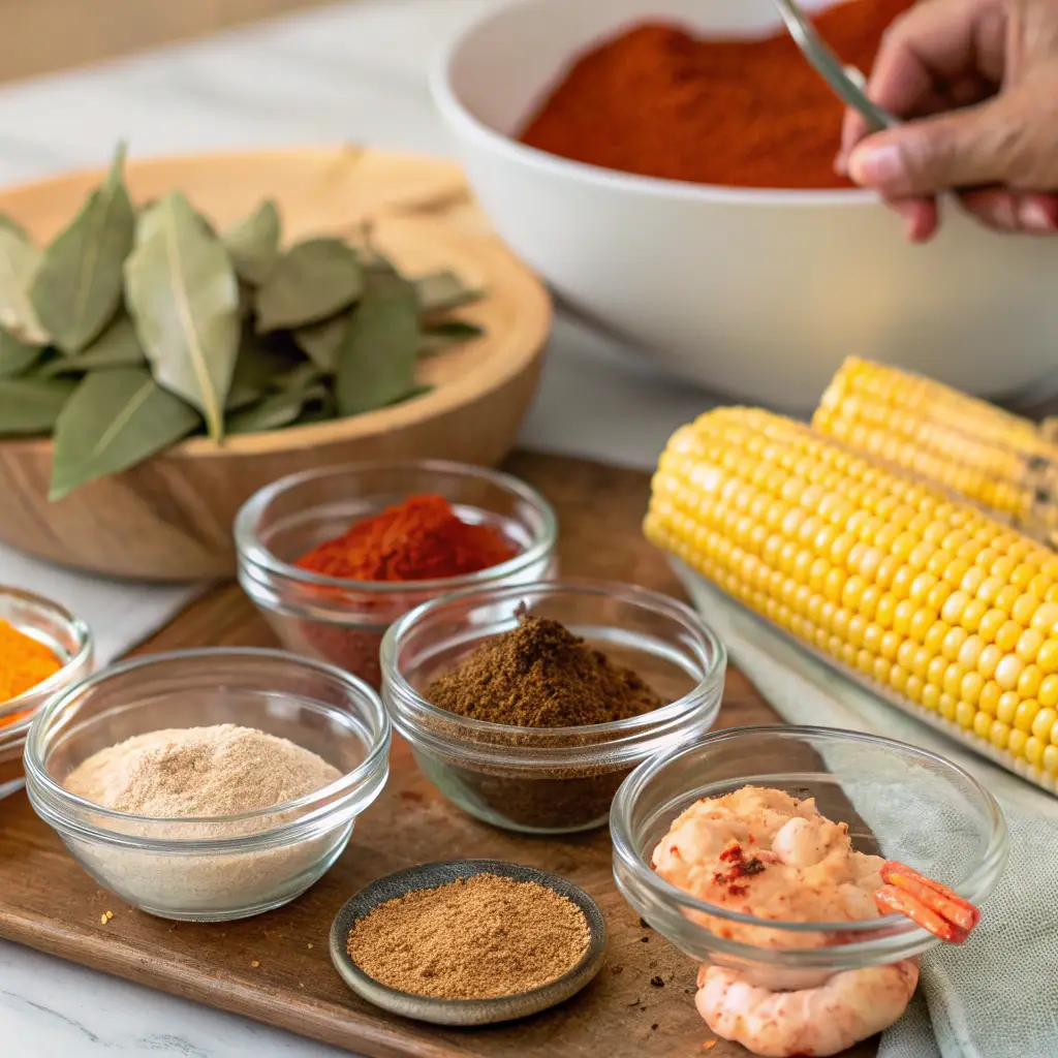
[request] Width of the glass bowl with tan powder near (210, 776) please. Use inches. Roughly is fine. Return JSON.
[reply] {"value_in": 4}
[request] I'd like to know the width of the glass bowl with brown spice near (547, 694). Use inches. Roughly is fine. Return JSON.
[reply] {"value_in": 3}
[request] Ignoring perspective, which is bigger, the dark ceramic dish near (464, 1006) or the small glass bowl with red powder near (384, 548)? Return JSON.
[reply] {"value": "small glass bowl with red powder"}
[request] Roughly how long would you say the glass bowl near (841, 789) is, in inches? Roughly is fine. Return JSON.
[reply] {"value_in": 4}
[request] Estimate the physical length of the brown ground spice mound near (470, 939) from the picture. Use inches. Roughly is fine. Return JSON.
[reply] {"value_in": 2}
